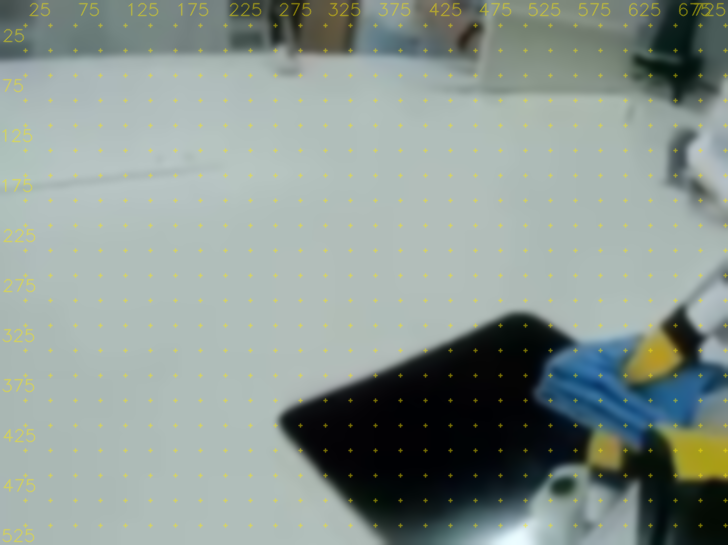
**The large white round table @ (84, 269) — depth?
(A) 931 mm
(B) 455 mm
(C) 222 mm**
(B)

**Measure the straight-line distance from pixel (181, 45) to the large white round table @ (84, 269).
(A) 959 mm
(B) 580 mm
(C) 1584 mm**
(A)

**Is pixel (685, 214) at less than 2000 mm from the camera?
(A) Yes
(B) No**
(A)

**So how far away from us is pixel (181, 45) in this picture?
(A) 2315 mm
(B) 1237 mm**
(B)

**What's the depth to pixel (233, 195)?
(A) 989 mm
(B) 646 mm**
(B)

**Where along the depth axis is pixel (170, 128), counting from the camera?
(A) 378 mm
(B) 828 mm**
(B)

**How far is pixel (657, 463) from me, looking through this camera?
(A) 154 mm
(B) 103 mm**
(B)

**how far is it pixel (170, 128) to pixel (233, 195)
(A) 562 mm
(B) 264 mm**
(B)

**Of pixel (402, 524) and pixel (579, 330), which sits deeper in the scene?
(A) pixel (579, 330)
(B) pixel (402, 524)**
(A)

